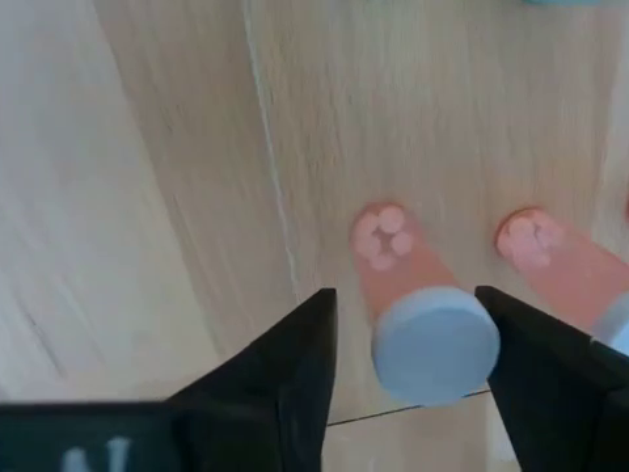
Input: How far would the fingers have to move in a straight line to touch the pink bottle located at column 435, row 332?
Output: 26mm
